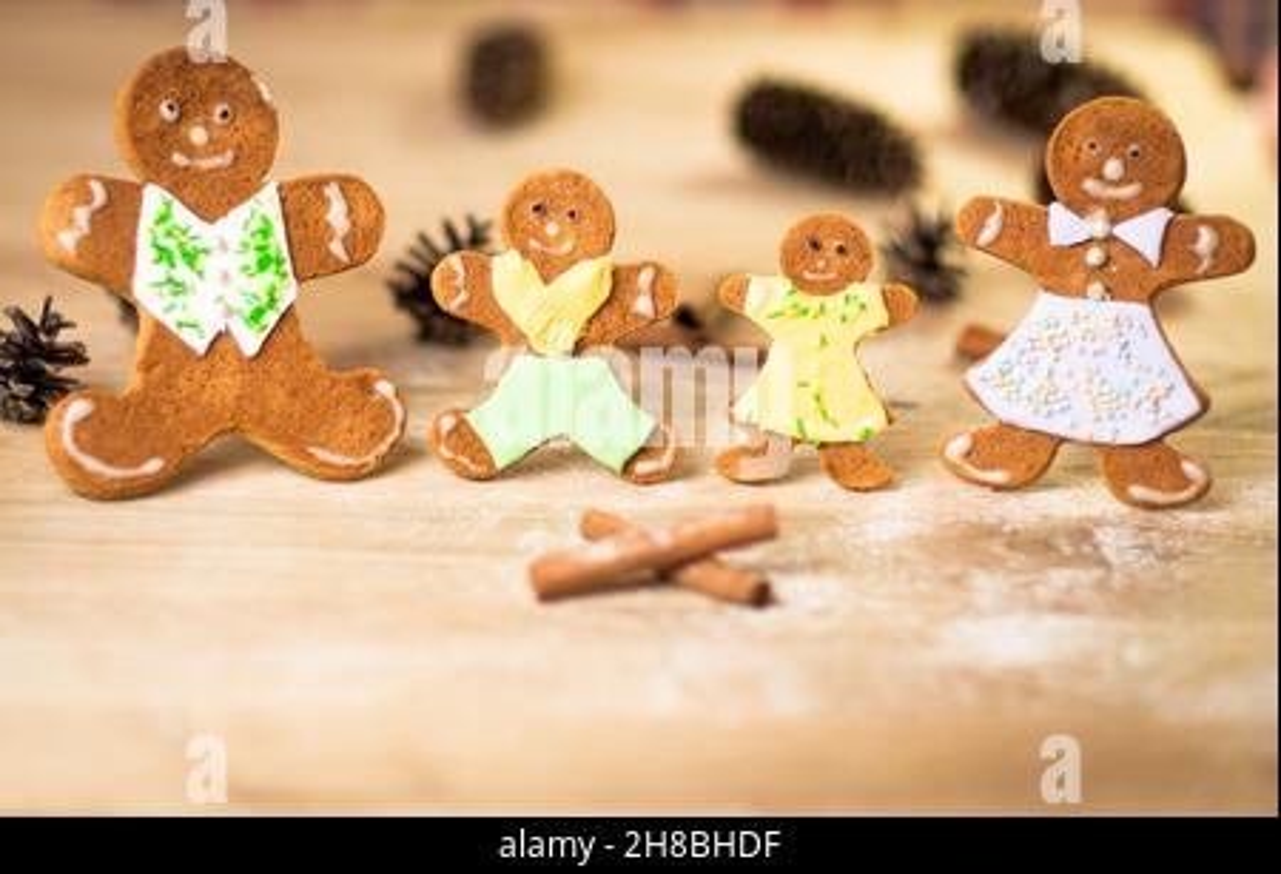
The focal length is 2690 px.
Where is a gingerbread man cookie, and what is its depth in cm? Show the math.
Pixel: (212, 288)
Endpoints: (183, 49), (229, 431)
Apparent size = √((229 − 183)² + (431 − 49)²) = 385 px
Real size ≈ 10.9 cm
Distance = focal length × real size / apparent size = 2690 × 10.9 / 385 = 76.2 cm
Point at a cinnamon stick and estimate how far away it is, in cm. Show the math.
Pixel: (647, 553)
Endpoints: (530, 582), (775, 519)
Apparent size = √((775 − 530)² + (582 − 519)²) = 253 px
Real size ≈ 6.7 cm
Distance = focal length × real size / apparent size = 2690 × 6.7 / 253 = 71.2 cm
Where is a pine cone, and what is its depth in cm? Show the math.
Pixel: (826, 138)
Endpoints: (738, 106), (920, 172)
Apparent size = √((920 − 738)² + (172 − 106)²) = 194 px
Real size ≈ 7.5 cm
Distance = focal length × real size / apparent size = 2690 × 7.5 / 194 = 104.0 cm
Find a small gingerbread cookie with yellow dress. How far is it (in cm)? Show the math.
Pixel: (815, 357)
Endpoints: (781, 476), (829, 214)
Apparent size = √((829 − 781)² + (476 − 214)²) = 266 px
Real size ≈ 7.7 cm
Distance = focal length × real size / apparent size = 2690 × 7.7 / 266 = 77.9 cm
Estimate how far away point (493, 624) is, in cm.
70.5
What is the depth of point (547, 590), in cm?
71.3
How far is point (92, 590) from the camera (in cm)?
71.7
